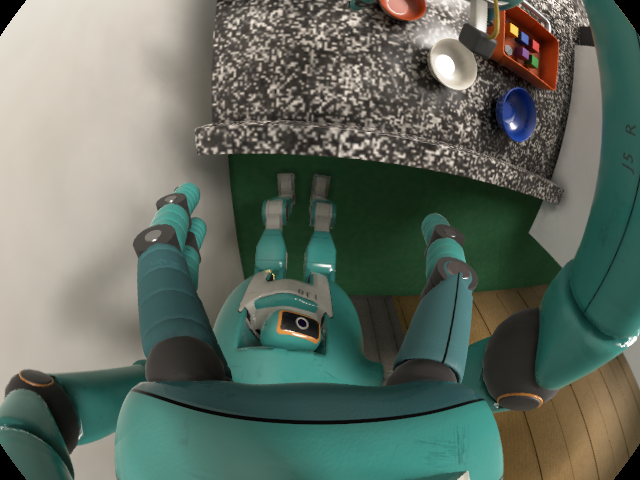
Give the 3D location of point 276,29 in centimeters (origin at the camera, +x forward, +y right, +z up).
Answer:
(22.3, -6.2, 30.0)

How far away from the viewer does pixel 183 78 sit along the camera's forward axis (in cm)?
57.5

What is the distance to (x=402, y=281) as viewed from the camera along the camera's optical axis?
1.795 m

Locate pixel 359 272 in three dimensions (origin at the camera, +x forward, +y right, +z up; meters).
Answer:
(1.720, 0.302, -0.249)

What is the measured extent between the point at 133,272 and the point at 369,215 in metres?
1.293

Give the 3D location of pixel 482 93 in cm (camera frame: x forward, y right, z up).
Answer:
(26.4, 27.8, 25.1)

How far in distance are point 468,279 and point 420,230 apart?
1.577 meters

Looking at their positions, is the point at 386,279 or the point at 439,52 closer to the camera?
the point at 439,52

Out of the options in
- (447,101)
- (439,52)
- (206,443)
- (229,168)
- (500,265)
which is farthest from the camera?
(500,265)

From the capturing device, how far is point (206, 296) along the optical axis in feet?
3.331

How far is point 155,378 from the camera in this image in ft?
0.101

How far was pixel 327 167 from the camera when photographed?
4.119 feet

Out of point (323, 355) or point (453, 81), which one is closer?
point (453, 81)

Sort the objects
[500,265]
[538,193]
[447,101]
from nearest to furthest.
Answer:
[447,101] → [538,193] → [500,265]

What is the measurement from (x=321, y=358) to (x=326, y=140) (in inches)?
13.68

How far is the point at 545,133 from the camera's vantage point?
0.282 metres

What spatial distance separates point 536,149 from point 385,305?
1654 mm

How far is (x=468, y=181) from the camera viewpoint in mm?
1287

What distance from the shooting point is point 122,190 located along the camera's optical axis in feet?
1.389

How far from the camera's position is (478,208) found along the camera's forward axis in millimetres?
1404

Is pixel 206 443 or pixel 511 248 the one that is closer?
pixel 206 443

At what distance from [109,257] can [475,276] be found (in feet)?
2.157

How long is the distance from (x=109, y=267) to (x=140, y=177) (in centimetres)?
26.5
